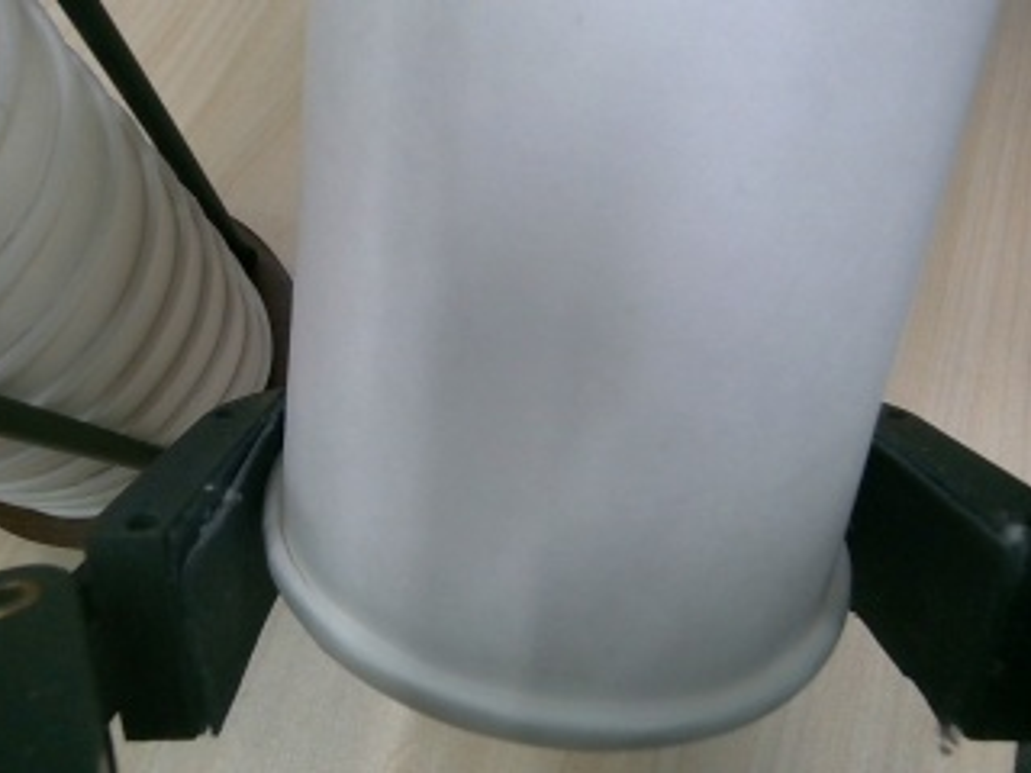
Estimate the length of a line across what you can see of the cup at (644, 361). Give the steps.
Actual size ≈ 5.7 cm
Edges: (294, 332), (885, 382)
Size in pixels = √((885 − 294)² + (382 − 332)²) = 593 px
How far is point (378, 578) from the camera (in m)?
0.07
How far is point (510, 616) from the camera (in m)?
0.06
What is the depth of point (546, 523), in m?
0.06
